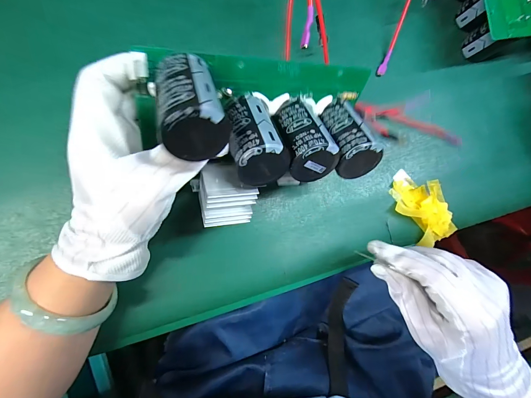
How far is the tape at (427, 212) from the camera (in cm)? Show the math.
Edge pixels: (401, 168), (433, 247)
Real span ≈ 9.2 cm
Span in pixels = √((433 − 401)² + (247 − 168)²) = 85 px
Focal length ≈ 280 px
Depth = focal length × real span / span in pixels = 280 × 9.2 / 85 = 30.3 cm
